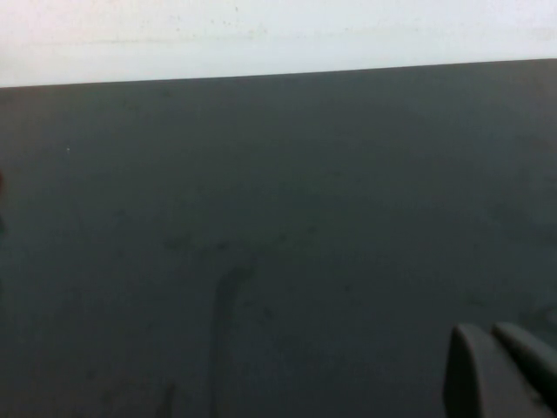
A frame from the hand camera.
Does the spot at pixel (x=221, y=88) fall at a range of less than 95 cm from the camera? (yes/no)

Yes.

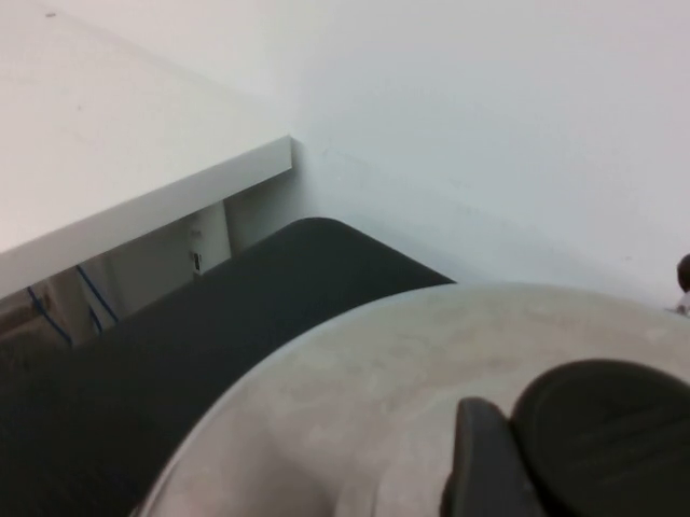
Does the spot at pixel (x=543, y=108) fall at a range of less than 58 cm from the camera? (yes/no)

Yes.

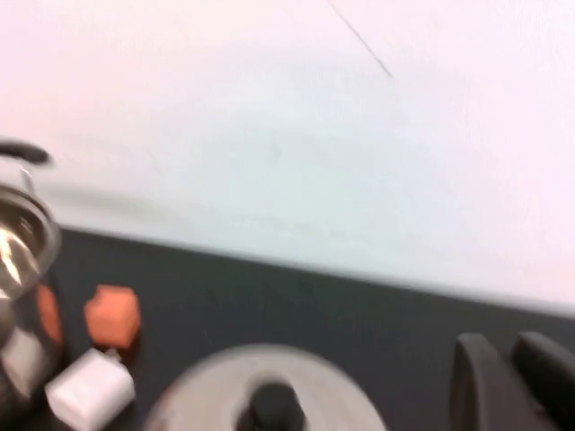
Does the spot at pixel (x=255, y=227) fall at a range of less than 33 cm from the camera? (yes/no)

No.

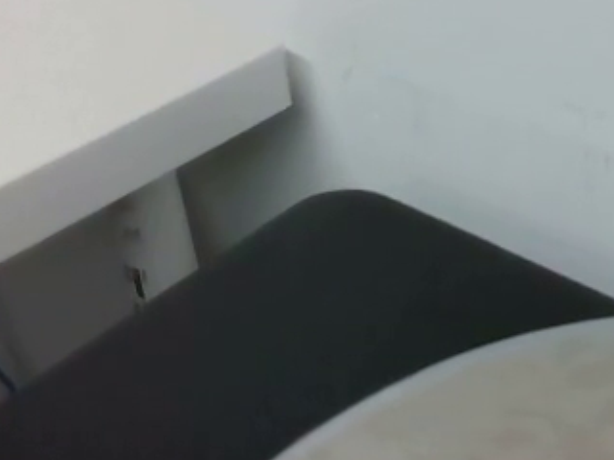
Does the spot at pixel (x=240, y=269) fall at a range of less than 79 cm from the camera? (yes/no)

Yes.

